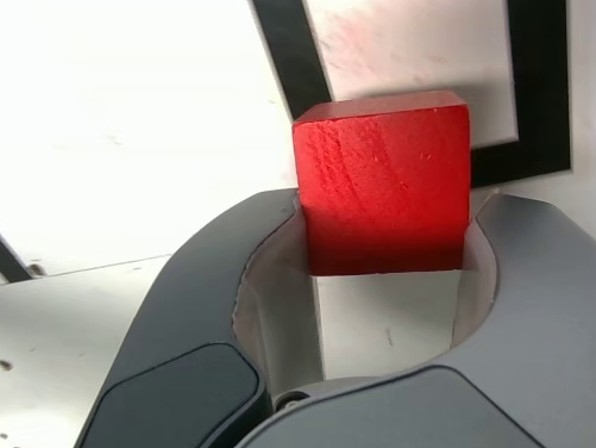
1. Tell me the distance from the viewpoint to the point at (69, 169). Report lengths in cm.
21.2 centimeters
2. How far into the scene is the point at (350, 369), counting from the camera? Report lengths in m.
0.253 meters
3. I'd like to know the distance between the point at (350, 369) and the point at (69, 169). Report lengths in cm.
17.3 centimeters
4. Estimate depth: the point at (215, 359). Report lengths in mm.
72 millimeters
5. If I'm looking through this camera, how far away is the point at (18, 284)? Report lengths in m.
0.261 meters
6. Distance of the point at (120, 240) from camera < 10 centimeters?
No
